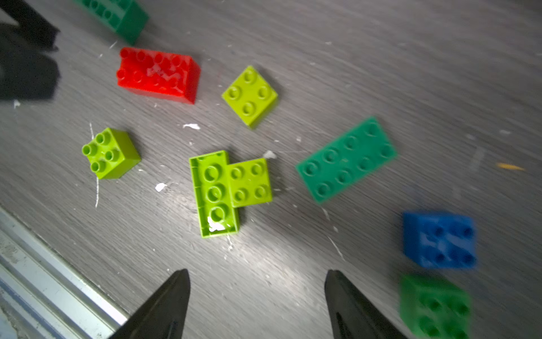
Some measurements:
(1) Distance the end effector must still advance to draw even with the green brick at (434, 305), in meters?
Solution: In the gripper's forward direction, the gap from the tips to the green brick at (434, 305) measures 0.014m.
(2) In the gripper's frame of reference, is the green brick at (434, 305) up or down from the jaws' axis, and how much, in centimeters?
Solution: The up/down offset of the green brick at (434, 305) from the tool axis, in the gripper's own frame, is 4.3cm down.
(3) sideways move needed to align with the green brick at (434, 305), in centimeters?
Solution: Seen from the wrist camera, the green brick at (434, 305) is offset from the fingertips by 11.4cm to the right.
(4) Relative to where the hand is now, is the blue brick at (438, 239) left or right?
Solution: The side of the gripper that the blue brick at (438, 239) is on is the right.
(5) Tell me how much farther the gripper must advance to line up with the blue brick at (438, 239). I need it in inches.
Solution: For the fingertips to be even with the blue brick at (438, 239), the arm must advance 1.2in.
